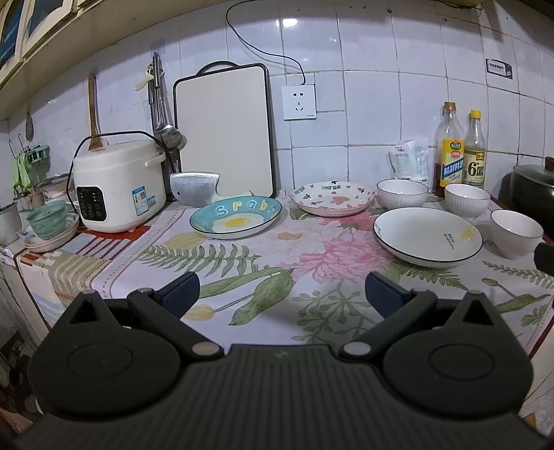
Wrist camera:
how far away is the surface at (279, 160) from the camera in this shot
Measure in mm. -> 695 mm
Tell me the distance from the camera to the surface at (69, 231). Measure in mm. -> 531 mm
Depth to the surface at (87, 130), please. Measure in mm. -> 736 mm
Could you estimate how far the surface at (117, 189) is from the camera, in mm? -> 509 mm
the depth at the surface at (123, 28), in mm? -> 515 mm
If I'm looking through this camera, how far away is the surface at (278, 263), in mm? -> 404 mm
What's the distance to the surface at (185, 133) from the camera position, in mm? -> 664 mm
